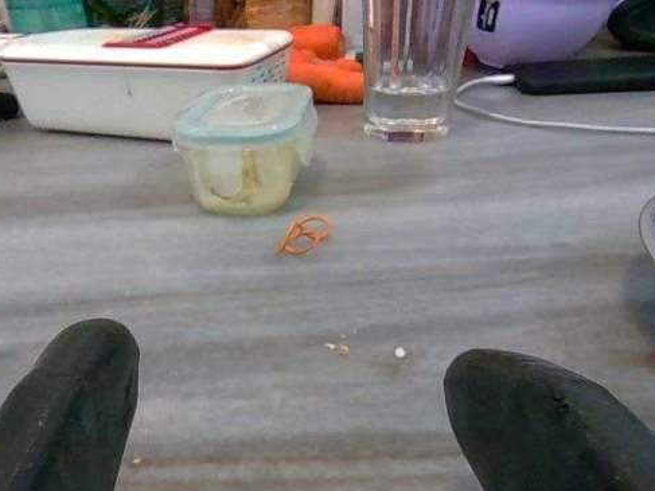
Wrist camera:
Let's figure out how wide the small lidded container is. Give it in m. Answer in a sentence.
The true width of the small lidded container is 0.070 m.

